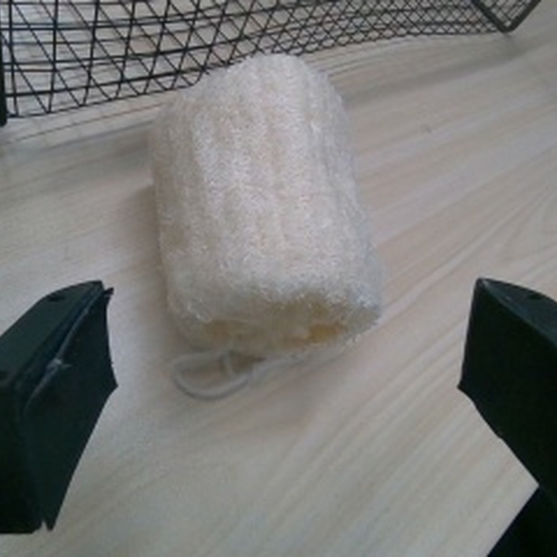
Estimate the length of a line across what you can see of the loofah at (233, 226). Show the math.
Physical size ≈ 5.9 cm
Edge pixels: (158, 244), (357, 198)
Apparent size = √((357 - 158)² + (244 - 198)²) = 204 px
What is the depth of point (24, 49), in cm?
20.5
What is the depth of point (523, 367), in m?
0.081
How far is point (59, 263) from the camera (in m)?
0.166
